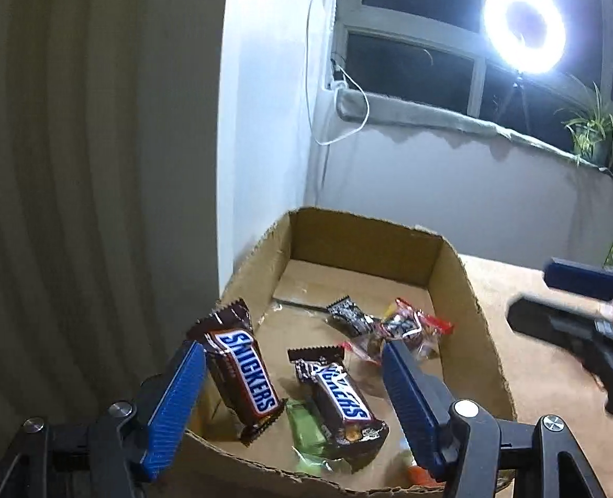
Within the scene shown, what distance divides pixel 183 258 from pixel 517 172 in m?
0.886

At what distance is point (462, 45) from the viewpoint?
118.9 cm

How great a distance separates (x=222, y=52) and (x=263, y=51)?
108mm

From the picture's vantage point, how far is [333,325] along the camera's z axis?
26.8 centimetres

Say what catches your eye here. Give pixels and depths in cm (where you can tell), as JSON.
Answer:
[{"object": "ring light", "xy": [525, 34]}, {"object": "green wrapper", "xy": [308, 429], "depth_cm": 17.0}, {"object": "cardboard box", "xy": [483, 332], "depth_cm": 19.0}, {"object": "small dark packet", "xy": [347, 314], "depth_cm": 26.7}]

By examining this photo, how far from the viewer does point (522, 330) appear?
11.6 cm

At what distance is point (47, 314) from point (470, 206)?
2.963 ft

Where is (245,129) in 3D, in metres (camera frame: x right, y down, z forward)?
(-0.042, -0.083, 0.209)

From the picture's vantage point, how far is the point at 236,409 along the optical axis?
0.161 m

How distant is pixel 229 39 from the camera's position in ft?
0.420

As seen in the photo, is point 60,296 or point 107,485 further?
point 60,296

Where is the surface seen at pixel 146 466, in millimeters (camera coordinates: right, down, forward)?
(-36, 50, 55)

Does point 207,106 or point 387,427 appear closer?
point 207,106

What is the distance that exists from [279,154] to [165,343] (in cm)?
25.5

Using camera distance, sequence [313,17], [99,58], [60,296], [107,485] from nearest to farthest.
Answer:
[107,485], [99,58], [60,296], [313,17]

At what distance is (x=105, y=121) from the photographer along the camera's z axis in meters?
0.145

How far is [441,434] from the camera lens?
0.213ft

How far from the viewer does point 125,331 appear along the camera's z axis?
223mm
